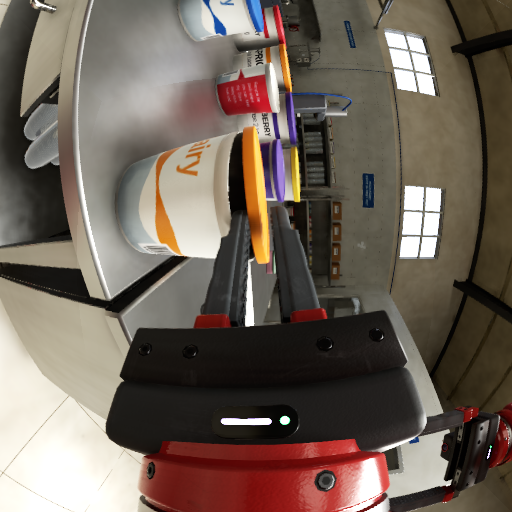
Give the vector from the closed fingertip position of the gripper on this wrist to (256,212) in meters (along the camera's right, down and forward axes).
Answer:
(-0.003, -0.002, -0.015)

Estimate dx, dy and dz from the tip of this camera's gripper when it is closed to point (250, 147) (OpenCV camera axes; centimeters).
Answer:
(-0.7, -4.8, -1.8)

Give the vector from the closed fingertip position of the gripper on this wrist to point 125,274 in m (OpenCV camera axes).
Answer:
(-0.135, 0.046, 0.038)

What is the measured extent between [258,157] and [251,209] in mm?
96

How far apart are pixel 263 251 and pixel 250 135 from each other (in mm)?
89

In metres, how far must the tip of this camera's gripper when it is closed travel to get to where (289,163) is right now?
0.454

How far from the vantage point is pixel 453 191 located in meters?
3.440

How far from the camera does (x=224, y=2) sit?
19.3 cm

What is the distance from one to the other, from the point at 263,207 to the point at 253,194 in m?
0.084

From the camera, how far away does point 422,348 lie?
15.946 ft

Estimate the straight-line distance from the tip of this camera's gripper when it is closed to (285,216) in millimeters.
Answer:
27

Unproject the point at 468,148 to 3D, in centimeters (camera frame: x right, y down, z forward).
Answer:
(456.7, -231.0, 299.1)

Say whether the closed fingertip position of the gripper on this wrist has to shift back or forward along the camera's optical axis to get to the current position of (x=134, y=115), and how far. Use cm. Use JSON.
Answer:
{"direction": "forward", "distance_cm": 2.8}

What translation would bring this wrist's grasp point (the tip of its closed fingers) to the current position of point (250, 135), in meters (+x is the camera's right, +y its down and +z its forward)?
(-0.007, -0.062, -0.012)

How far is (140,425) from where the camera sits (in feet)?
0.128

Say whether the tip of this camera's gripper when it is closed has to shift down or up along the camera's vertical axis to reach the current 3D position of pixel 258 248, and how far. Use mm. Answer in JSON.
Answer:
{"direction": "down", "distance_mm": 22}

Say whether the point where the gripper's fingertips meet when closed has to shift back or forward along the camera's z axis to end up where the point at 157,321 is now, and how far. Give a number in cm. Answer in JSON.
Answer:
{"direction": "forward", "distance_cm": 8.7}

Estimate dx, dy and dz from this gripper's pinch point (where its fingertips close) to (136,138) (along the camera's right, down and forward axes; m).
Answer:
(-0.134, -0.102, 0.039)

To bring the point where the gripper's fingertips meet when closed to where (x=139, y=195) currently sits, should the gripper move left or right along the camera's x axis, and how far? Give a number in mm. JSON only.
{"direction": "left", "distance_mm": 103}

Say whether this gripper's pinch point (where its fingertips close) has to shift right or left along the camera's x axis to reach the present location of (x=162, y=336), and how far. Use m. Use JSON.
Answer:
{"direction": "left", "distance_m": 0.032}
